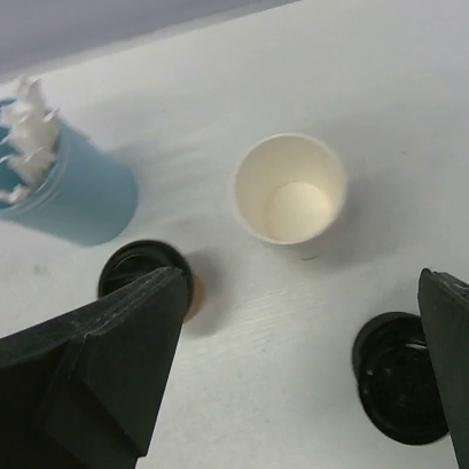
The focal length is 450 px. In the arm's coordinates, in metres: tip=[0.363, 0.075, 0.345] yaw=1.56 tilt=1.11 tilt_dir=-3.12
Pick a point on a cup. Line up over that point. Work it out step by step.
Cup: pixel (289, 184)
Spot straight below the gripper: (318, 296)
Offset right in the image ≈ -0.020 m
Offset up in the image ≈ 0.085 m
Image right, in the arm's axes = (cos(yaw), sin(yaw)) = (cos(1.56), sin(1.56)) = (0.011, 1.000)
Image up, in the arm's axes = (-sin(yaw), cos(yaw)) = (-1.000, 0.011)
Move = offset right * image right + offset up * image up = -0.020 * (0.011, 1.000) + 0.085 * (-1.000, 0.011) = (-0.085, -0.019) m
Target = tip + move = (0.363, 0.075) + (-0.085, -0.019) = (0.278, 0.056) m
Length of the move = sqrt((-0.085)^2 + (-0.019)^2) = 0.087 m
Lined up before the move (within 0.02 m)? 0.087 >= 0.02, so no
